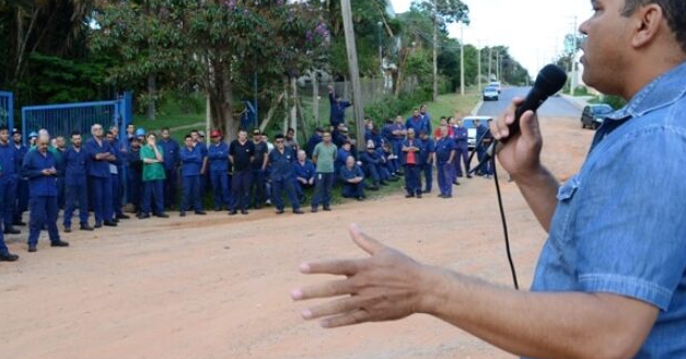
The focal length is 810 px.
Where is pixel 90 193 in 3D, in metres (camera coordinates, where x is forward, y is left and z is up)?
(15.45, 4.79, -0.26)

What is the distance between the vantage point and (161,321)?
7.29 meters

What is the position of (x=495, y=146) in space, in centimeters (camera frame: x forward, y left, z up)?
(243, -45, 10)

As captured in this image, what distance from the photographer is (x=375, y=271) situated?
1529mm

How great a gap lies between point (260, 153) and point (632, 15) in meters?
16.2

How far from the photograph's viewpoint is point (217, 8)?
58.9 feet

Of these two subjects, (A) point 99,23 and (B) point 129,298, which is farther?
(A) point 99,23

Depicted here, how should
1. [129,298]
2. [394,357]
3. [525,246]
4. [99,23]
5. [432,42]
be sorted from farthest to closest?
[432,42] > [99,23] > [525,246] > [129,298] > [394,357]

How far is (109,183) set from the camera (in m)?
15.5

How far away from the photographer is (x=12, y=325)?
7441 millimetres

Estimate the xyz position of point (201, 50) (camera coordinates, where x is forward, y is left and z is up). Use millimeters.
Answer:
(18768, 3234, 2942)

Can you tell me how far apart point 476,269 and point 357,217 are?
6.20 metres

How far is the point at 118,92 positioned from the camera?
21.9 meters

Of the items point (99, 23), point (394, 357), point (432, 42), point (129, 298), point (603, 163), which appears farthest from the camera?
point (432, 42)

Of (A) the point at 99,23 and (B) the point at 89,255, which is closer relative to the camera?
(B) the point at 89,255

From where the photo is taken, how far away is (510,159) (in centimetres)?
216

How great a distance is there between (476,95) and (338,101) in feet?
163

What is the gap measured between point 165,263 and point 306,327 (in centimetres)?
412

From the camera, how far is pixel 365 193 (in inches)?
774

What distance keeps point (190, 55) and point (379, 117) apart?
1611 cm

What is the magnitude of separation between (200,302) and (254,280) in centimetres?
106

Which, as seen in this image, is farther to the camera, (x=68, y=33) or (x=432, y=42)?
(x=432, y=42)

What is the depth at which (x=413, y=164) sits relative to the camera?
18660 millimetres
